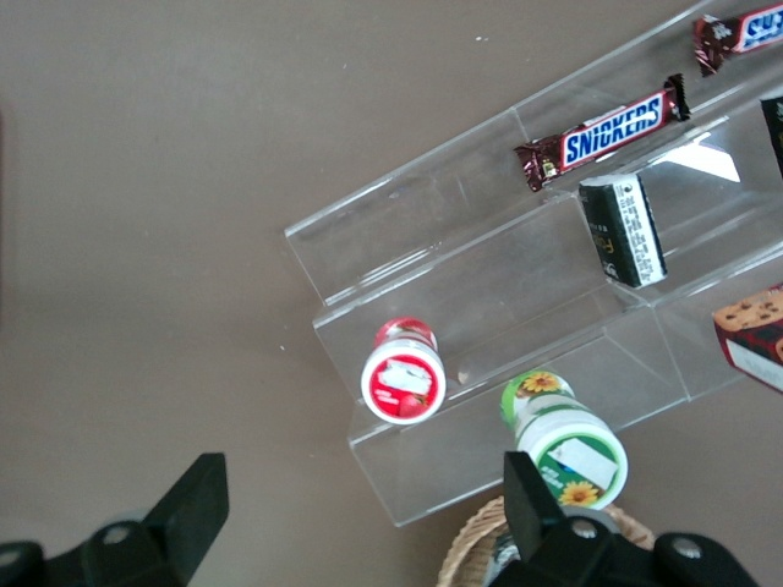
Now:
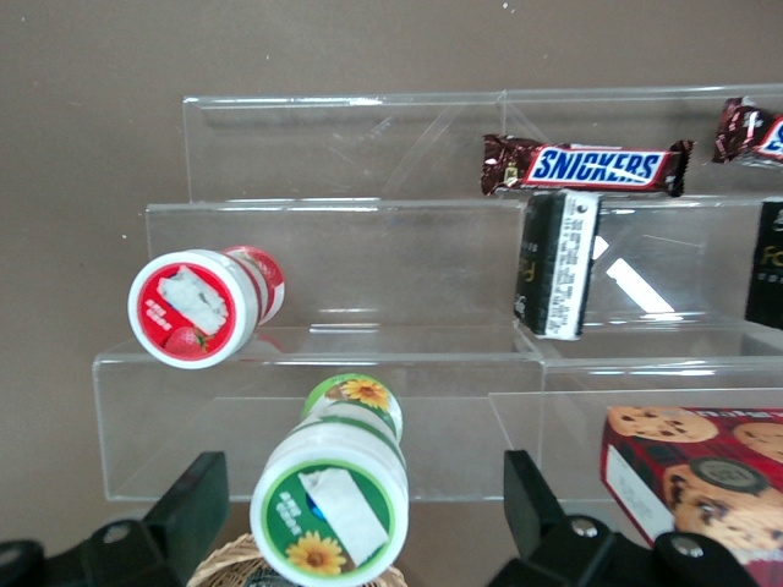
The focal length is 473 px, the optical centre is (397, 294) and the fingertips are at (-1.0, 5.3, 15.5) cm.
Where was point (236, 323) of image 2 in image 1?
[438, 379]
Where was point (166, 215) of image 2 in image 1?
[331, 325]
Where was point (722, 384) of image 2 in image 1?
out of view
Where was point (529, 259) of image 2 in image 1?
[603, 237]
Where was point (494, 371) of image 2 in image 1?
[617, 326]
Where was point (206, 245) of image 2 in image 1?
[364, 332]
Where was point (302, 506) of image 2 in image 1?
[558, 470]
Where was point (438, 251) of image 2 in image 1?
[528, 256]
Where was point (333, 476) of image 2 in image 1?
[568, 444]
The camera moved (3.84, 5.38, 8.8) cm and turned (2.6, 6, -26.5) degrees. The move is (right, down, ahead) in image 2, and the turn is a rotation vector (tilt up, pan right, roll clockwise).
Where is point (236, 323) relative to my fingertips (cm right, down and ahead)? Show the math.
In image 1: (438, 379)
Lens distortion: small
Corrected for the turn = (438, 379) rotated by (-2.6, -6, 26.5) degrees = (343, 399)
Parallax in x = 343 - 236 = 107 px
Pixels from centre = 343 - 397 = -54 px
Depth = (focal length · move right - pixels from centre · move ahead) / parallax = (473 · 3.84 - (-54) · 8.8) / 107 = (1816.32 - (-475.2)) / 107 = 2291.52 / 107 = 21.4 cm
Right of the camera = (x - centre x) · depth / focal length = (236 - 397) · 21.4 / 473 = -7.3 cm
Down from the camera = (y - centre y) · depth / focal length = (323 - 294) · 21.4 / 473 = 1.3 cm
From the fingertips = (right, down, depth) - fingertips = (-7.3, 1.3, 21.4) - (-1.0, 5.3, 15.5) = (-6.3, -4.0, 5.9) cm
If I closed now, would that point be between the fingertips? no
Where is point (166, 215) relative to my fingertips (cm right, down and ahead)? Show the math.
In image 1: (331, 325)
Lens distortion: small
Corrected for the turn = (331, 325) rotated by (-2.6, -6, 26.5) degrees = (269, 302)
Parallax in x = 269 - 166 = 103 px
Pixels from centre = 269 - 397 = -128 px
Depth = (focal length · move right - pixels from centre · move ahead) / parallax = (473 · 3.84 - (-128) · 8.8) / 103 = (1816.32 - (-1126.4)) / 103 = 2942.72 / 103 = 28.6 cm
Right of the camera = (x - centre x) · depth / focal length = (166 - 397) · 28.6 / 473 = -14.0 cm
Down from the camera = (y - centre y) · depth / focal length = (215 - 294) · 28.6 / 473 = -4.8 cm
From the fingertips = (right, down, depth) - fingertips = (-14.0, -4.8, 28.6) - (-1.0, 5.3, 15.5) = (-13.0, -10.1, 13.1) cm
If I closed now, would that point be between the fingertips? no
